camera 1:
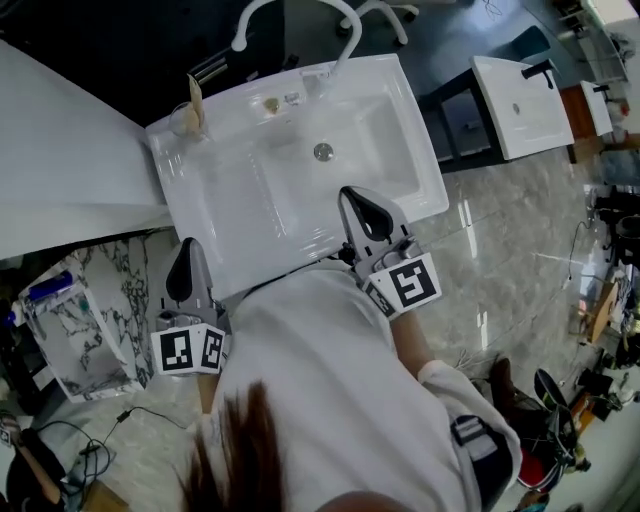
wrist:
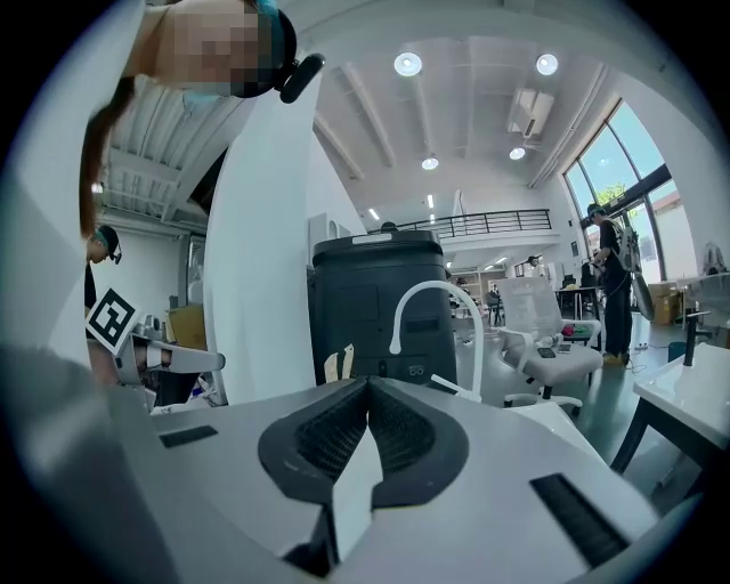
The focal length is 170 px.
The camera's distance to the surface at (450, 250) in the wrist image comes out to 4.77 m.
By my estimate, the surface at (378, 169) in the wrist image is 4.88 m from the camera.
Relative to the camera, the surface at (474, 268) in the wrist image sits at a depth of 5.59 m.
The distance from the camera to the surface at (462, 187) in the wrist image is 4.80 m.
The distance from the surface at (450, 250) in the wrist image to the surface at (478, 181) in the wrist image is 2.70 m.
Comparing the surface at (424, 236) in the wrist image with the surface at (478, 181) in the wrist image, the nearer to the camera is the surface at (424, 236) in the wrist image.
